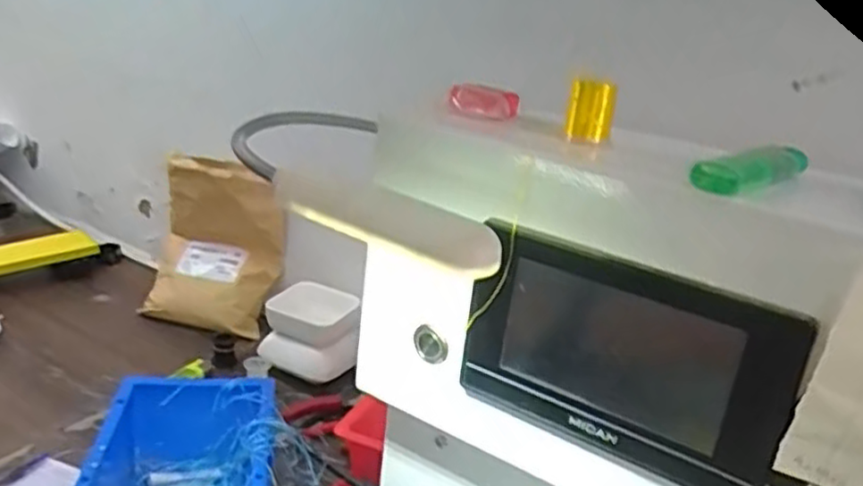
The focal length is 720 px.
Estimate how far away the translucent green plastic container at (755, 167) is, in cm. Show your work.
Edges: (690, 183), (807, 156)
True size ≈ 4.8 cm
Size in pixels = sqrt((807 - 690)^2 + (183 - 156)^2) = 120 px
Depth = focal length * true size / size in pixels = 720 * 4.8 / 120 = 28.8 cm
